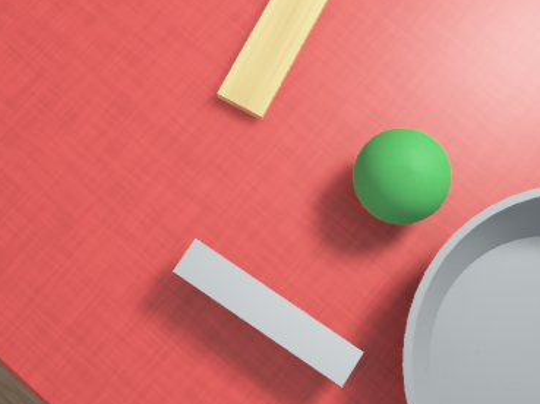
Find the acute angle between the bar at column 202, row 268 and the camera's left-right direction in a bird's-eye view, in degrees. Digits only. 34
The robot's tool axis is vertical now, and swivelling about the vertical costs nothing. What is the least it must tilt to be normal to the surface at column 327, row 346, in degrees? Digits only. 0
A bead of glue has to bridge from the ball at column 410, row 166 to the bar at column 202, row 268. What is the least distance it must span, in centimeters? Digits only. 4.9
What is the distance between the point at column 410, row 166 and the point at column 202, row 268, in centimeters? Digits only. 9.1
